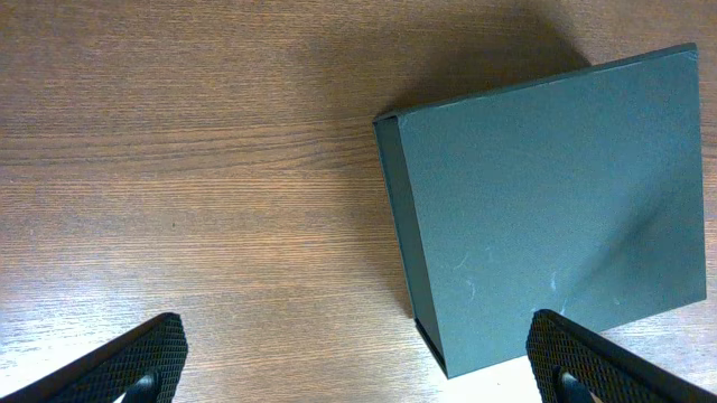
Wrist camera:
depth of the spot at pixel 642,134 = 24 centimeters
depth of the spot at pixel 56,268 = 28 centimeters
depth of the spot at pixel 345,197 = 30 centimeters
depth of the spot at pixel 540,118 = 23 centimeters
depth of the spot at pixel 310,143 = 29 centimeters
depth of the spot at pixel 189,61 = 27 centimeters
d(the spot at pixel 310,143, the spot at pixel 540,118) = 17 centimeters
